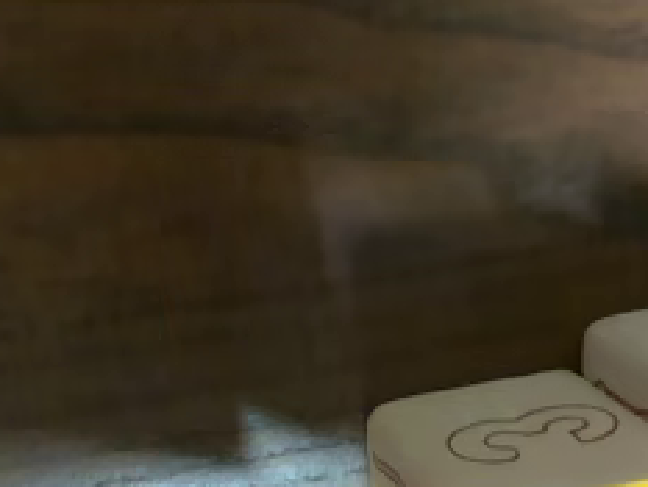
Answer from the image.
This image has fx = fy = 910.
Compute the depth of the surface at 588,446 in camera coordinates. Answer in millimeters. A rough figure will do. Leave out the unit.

95

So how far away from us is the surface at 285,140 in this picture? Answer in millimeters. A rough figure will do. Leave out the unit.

103

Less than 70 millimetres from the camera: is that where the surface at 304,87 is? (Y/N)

N

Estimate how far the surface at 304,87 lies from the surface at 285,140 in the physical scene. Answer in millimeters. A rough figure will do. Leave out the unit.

6

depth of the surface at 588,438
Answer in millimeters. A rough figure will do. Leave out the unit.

97

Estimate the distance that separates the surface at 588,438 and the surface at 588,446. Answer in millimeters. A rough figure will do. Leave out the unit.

2

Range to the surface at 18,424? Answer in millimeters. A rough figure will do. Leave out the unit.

103

